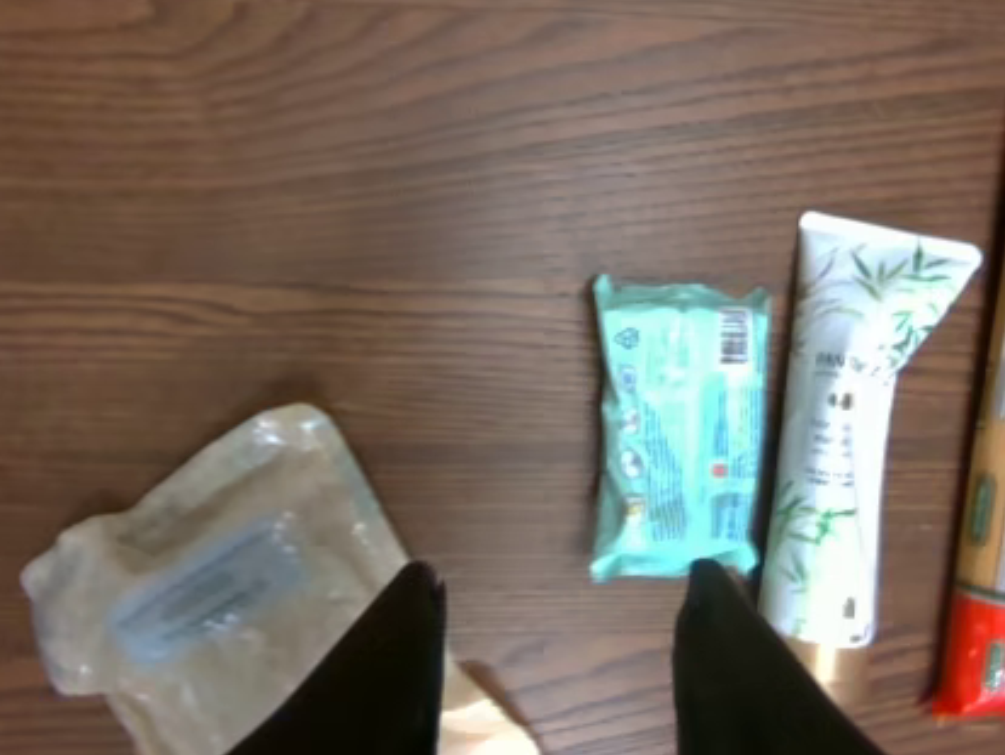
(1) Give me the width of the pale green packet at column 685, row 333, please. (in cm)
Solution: roughly 7.1 centimetres
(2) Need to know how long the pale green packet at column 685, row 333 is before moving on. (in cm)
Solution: 12.6 centimetres or so.
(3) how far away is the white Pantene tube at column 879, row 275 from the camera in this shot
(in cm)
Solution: 34.1 centimetres.
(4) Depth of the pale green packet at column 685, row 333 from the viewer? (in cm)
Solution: 33.9 centimetres, roughly.
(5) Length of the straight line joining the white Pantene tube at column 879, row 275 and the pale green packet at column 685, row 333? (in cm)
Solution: Roughly 8.9 centimetres in a straight line.
